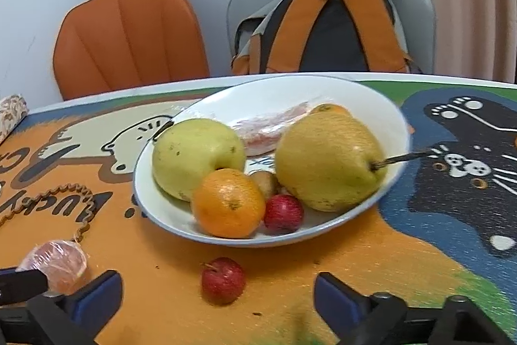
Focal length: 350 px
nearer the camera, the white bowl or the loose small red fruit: the loose small red fruit
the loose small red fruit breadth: 2.6 centimeters
